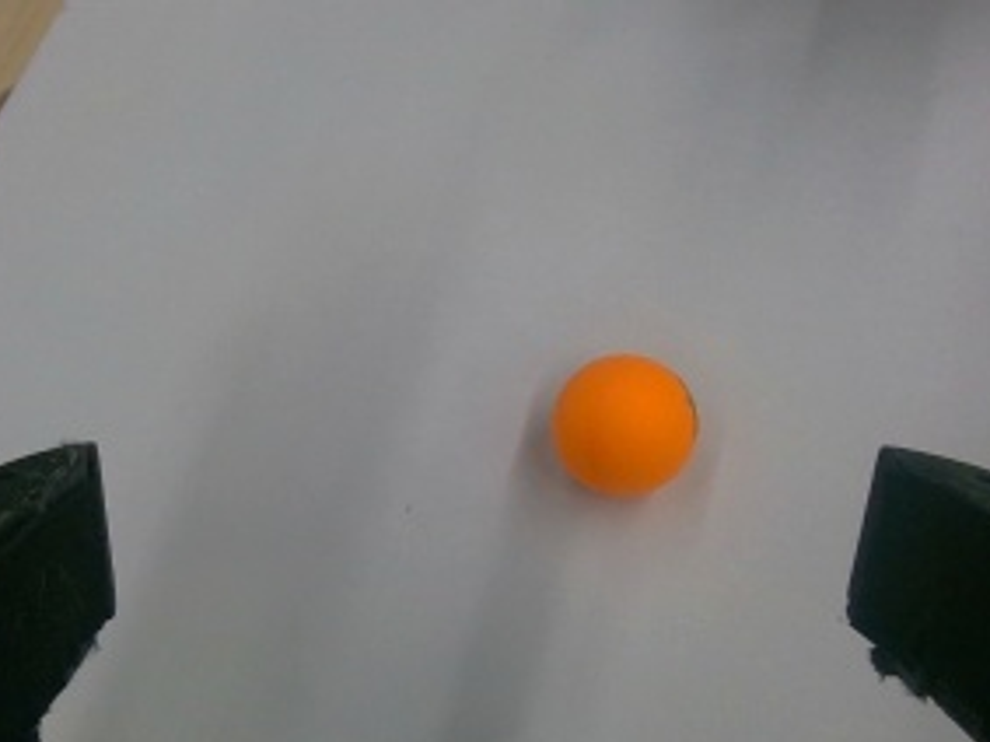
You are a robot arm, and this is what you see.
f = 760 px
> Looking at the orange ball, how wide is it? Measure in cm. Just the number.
3.9
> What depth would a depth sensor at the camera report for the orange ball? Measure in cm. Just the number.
20.4
